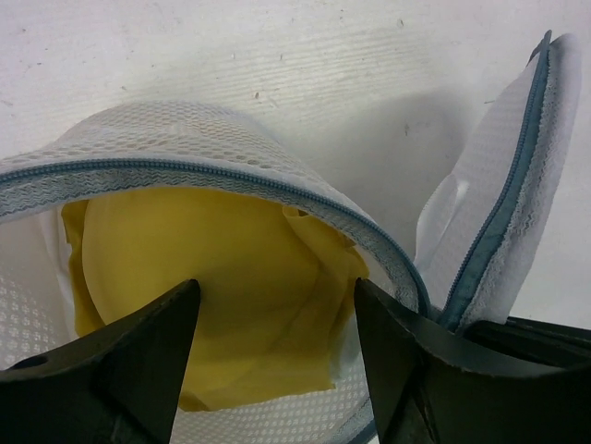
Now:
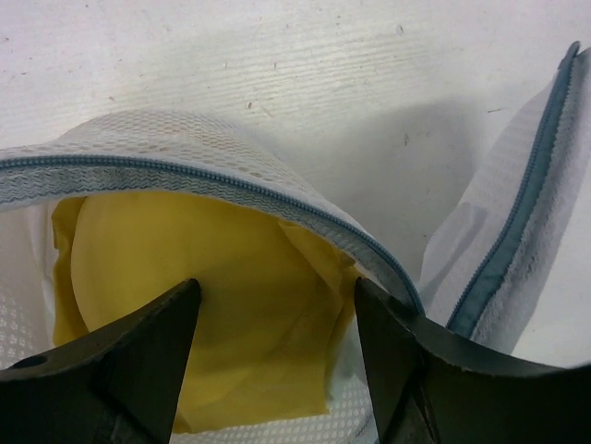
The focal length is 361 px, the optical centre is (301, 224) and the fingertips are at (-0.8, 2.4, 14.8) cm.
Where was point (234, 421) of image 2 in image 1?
[247, 400]
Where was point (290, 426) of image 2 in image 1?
[300, 401]
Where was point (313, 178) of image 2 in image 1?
[318, 166]
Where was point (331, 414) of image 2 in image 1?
[338, 388]
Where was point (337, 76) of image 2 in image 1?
[341, 67]
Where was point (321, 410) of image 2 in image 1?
[328, 386]
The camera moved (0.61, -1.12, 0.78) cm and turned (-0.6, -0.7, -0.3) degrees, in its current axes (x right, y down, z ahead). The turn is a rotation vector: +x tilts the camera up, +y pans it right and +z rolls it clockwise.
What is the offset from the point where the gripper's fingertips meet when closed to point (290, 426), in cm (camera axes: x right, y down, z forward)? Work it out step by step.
Match in image 1: (300, 401)
Lens distortion: small
With the camera's turn undone = (300, 401) rotated by (0.6, 0.7, 0.3) degrees = (303, 396)
Shift in y = 396 - 426 = -30 px
Pixels from centre = 396 - 224 = 172 px
Depth = (focal length · move down - pixels from centre · move ahead) / shift = (361 · (-1.12) - 172 · 0.78) / (-30) = (-404.32 - 134.16) / (-30) = -538.48 / (-30) = 17.9 cm
Right of the camera = (x - centre x) · depth / focal length = (290 - 301) · 17.9 / 361 = -0.5 cm
Down from the camera = (y - centre y) · depth / focal length = (426 - 224) · 17.9 / 361 = 10.0 cm
From the fingertips = (right, down, depth) - fingertips = (-0.5, 10.0, 17.9) - (-0.8, 2.4, 14.8) = (0.3, 7.6, 3.1) cm
Is that point where the fingertips would close? no
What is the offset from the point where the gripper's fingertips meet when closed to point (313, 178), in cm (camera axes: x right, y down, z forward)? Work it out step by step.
Match in image 1: (318, 166)
Lens distortion: small
With the camera's turn undone = (318, 166) rotated by (0.6, 0.7, 0.3) degrees = (323, 162)
Shift in y = 162 - 178 = -16 px
Pixels from centre = 162 - 224 = -62 px
Depth = (focal length · move down - pixels from centre · move ahead) / shift = (361 · (-1.12) - (-62) · 0.78) / (-16) = (-404.32 - (-48.36)) / (-16) = -355.96 / (-16) = 22.2 cm
Right of the camera = (x - centre x) · depth / focal length = (313 - 301) · 22.2 / 361 = 0.7 cm
Down from the camera = (y - centre y) · depth / focal length = (178 - 224) · 22.2 / 361 = -2.8 cm
From the fingertips = (right, down, depth) - fingertips = (0.7, -2.8, 22.2) - (-0.8, 2.4, 14.8) = (1.5, -5.2, 7.4) cm
Is that point where the fingertips would close? no
